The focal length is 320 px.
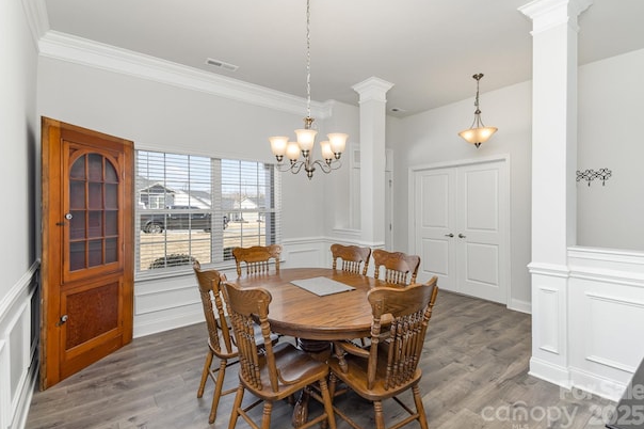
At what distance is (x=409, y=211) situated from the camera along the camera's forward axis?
18.8 feet

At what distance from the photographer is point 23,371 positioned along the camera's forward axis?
2.23 metres

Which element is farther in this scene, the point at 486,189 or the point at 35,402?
the point at 486,189

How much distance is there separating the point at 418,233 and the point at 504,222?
149cm

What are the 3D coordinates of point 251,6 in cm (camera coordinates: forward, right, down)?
(264, -58, -170)

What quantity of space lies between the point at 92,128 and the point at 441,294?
16.7 feet

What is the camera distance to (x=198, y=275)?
2.09 meters

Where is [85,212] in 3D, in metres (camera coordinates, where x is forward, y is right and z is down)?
(2.83, -2.06, -0.01)

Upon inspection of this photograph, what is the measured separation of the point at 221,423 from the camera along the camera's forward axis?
81.8 inches

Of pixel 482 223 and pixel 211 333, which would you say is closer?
pixel 211 333

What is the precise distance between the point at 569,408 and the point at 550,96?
7.57ft

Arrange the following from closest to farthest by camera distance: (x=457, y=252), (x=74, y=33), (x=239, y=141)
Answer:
(x=74, y=33), (x=239, y=141), (x=457, y=252)

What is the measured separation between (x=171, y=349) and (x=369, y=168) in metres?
3.03

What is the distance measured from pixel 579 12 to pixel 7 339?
14.8 feet

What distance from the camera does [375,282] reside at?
2.61 meters

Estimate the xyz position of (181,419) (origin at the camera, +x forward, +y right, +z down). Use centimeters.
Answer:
(212, -92, 135)

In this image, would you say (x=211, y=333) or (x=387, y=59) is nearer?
(x=211, y=333)

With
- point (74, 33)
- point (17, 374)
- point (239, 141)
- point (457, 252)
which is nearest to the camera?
point (17, 374)

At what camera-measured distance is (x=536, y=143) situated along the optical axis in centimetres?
259

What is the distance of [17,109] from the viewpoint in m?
2.16

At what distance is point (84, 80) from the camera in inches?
127

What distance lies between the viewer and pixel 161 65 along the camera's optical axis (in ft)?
11.8

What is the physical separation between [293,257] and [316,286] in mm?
2254
